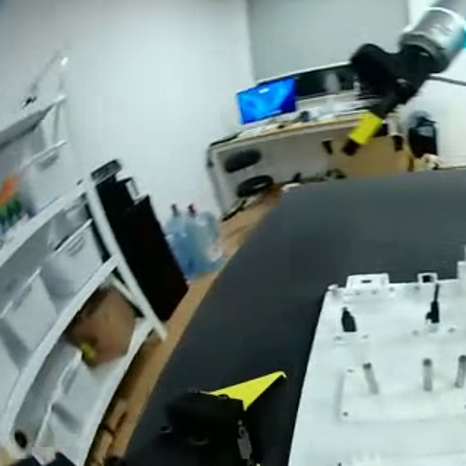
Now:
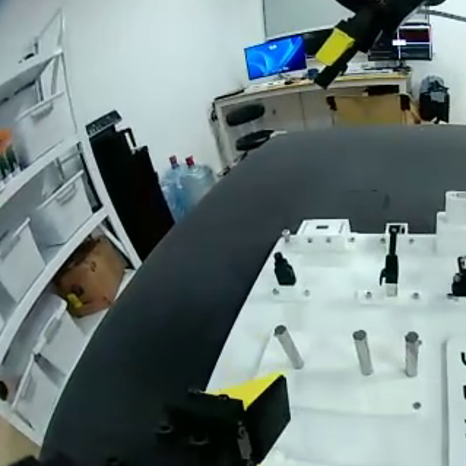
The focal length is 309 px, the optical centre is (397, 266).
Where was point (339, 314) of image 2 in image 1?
[395, 349]
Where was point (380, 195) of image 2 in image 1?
[404, 246]
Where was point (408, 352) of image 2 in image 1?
[460, 370]
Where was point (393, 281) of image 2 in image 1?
[436, 321]
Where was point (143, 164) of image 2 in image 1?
[146, 213]
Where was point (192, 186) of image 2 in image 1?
[196, 234]
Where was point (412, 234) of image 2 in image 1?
[439, 280]
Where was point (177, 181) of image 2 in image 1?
[181, 230]
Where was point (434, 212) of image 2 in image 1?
[454, 261]
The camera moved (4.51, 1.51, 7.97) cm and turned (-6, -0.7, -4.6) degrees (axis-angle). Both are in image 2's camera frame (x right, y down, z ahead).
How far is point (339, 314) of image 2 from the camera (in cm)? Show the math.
Match in image 1: (395, 349)
Lens distortion: small
Without the rotation = (395, 349) rotated by (6, 0.7, 4.6) degrees = (394, 315)
Parallax in x = 394 − 339 = 55 px
Pixels from centre = 394 − 397 = -3 px
Depth = (focal length × move right − pixels from centre × move ahead) / parallax = (309 × 4.51 − (-3) × 7.97) / 55 = (1393.59 − (-23.91)) / 55 = 1417.5 / 55 = 25.8 cm
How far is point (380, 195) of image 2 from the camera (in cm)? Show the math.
Match in image 1: (404, 246)
Lens distortion: small
Without the rotation = (404, 246) rotated by (6, 0.7, 4.6) degrees = (411, 214)
Parallax in x = 411 − 380 = 31 px
Pixels from centre = 411 − 397 = 14 px
Depth = (focal length × move right − pixels from centre × move ahead) / parallax = (309 × 4.51 − 14 × 7.97) / 31 = (1393.59 − 111.58) / 31 = 1282.01 / 31 = 41.4 cm
